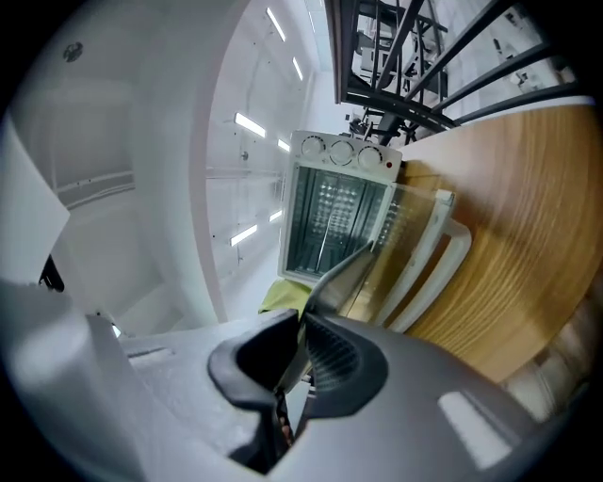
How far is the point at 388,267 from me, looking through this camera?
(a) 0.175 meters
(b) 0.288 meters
(b)

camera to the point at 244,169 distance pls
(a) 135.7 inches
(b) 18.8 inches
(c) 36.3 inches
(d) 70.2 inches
(a)

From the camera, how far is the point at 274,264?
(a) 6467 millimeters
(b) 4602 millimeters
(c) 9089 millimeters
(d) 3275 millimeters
(b)

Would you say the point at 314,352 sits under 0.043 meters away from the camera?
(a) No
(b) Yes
(a)

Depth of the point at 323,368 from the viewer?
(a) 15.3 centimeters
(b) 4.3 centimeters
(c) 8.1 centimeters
(c)

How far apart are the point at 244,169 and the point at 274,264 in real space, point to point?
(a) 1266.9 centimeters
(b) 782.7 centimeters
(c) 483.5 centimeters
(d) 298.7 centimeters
(d)

